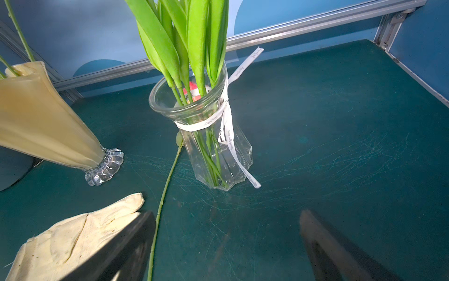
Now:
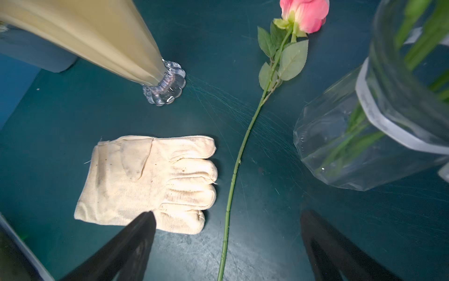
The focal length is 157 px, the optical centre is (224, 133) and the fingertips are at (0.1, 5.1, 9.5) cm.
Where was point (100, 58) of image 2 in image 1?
[42, 150]
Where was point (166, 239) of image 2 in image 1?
out of view
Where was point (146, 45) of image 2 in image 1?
[84, 137]
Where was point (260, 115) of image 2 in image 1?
[178, 164]
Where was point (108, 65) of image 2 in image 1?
[49, 156]
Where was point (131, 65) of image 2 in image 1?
[70, 152]
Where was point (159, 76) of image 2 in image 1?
[97, 159]
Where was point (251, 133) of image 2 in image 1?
[172, 178]
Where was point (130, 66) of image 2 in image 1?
[70, 153]
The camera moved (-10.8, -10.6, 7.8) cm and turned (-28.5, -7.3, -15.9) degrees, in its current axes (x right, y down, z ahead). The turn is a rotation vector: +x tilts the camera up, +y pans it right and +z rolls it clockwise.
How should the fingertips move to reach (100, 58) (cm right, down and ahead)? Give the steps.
In image 1: (42, 150)
Lens distortion: small, but non-square pixels can throw off triangulation
Depth ≈ 18.9 cm
Right of the camera ≈ -15.0 cm
Down from the camera ≈ -8.4 cm
Offset = (right, down, depth) - fingertips = (-15.0, -8.4, 18.9) - (0.1, 5.1, 9.5) = (-15.1, -13.5, 9.4) cm
If I closed now, would that point be between the fingertips? no
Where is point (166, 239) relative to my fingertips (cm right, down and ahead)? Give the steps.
In image 1: out of view, so can't triangulate
Depth ≈ 24.2 cm
Right of the camera ≈ -8.9 cm
Down from the camera ≈ 15.3 cm
Offset = (right, down, depth) - fingertips = (-8.9, 15.3, 24.2) - (0.1, 5.1, 9.5) = (-9.0, 10.2, 14.7) cm
If I closed now, would that point be between the fingertips? no
